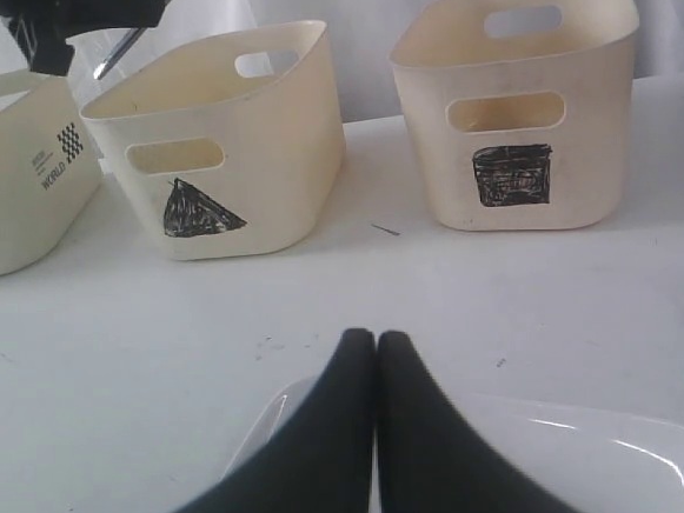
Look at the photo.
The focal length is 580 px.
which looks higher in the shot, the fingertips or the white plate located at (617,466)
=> the fingertips
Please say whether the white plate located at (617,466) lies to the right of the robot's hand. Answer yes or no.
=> yes
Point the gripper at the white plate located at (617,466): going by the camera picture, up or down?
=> down
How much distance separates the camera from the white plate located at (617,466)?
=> about 308 mm
